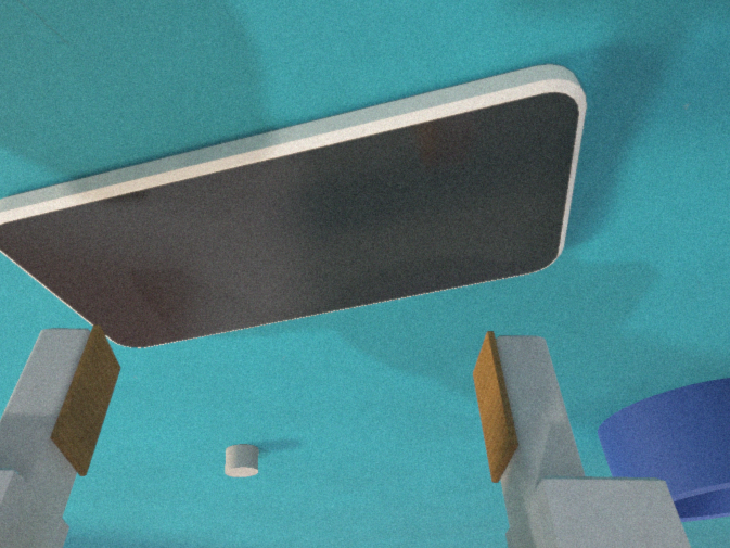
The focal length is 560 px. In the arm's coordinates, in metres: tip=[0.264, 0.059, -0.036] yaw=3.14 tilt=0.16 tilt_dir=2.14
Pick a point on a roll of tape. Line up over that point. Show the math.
Roll of tape: pixel (677, 446)
Where the gripper would land: (291, 249)
Error right in the image ≈ 0.180 m
Error up in the image ≈ -0.148 m
Image right, in the arm's axes = (cos(yaw), sin(yaw)) = (cos(3.14), sin(3.14)) = (-1.000, 0.002)
Image up, in the arm's axes = (-sin(yaw), cos(yaw)) = (-0.002, -1.000)
Move = error right × image right + error up × image up = 0.180 × (-1.000, 0.002) + (-0.148) × (-0.002, -1.000) = (-0.180, 0.148) m
Target = tip + move = (0.264, 0.059) + (-0.180, 0.148) = (0.084, 0.207) m
Distance to move = √((-0.180)² + 0.148²) = 0.233 m
Lined up already (within 0.02 m)? 0.233 ≥ 0.02, so no
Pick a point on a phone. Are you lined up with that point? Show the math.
Phone: pixel (311, 214)
Where the gripper would land: (291, 249)
Error right in the image ≈ 0.006 m
Error up in the image ≈ 0.014 m
Image right, in the arm's axes = (cos(yaw), sin(yaw)) = (cos(3.14), sin(3.14)) = (-1.000, 0.002)
Image up, in the arm's axes = (-sin(yaw), cos(yaw)) = (-0.002, -1.000)
Move = error right × image right + error up × image up = 0.006 × (-1.000, 0.002) + 0.014 × (-0.002, -1.000) = (-0.006, -0.014) m
Target = tip + move = (0.264, 0.059) + (-0.006, -0.014) = (0.258, 0.045) m
Distance to move = √((-0.006)² + (-0.014)²) = 0.015 m
Lined up (within 0.02 m)? 0.015 < 0.02, so yes
